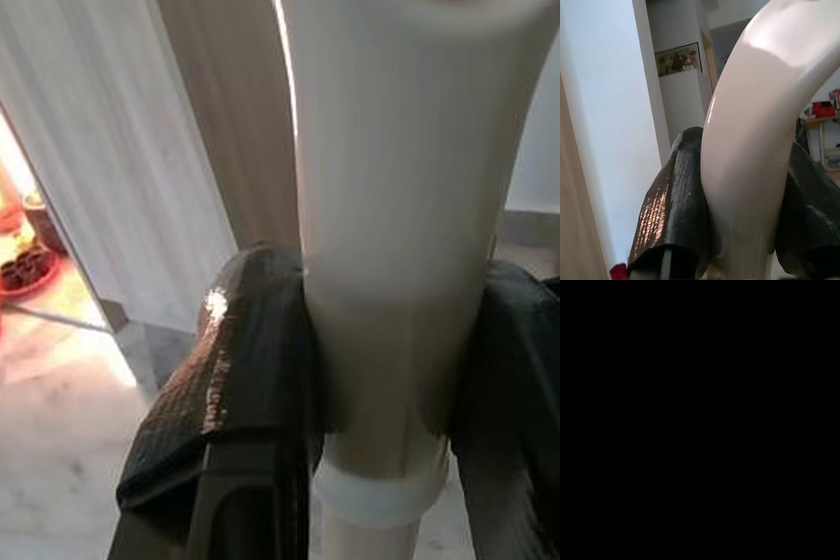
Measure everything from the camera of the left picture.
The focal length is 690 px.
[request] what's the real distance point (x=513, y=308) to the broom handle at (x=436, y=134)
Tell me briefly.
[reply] 2.9cm or so.
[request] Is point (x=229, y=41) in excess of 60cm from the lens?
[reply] Yep.
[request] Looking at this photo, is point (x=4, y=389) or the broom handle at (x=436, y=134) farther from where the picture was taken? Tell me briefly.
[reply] Point (x=4, y=389) is deeper.
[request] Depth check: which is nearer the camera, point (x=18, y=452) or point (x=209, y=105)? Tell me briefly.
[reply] Point (x=209, y=105) is in front.
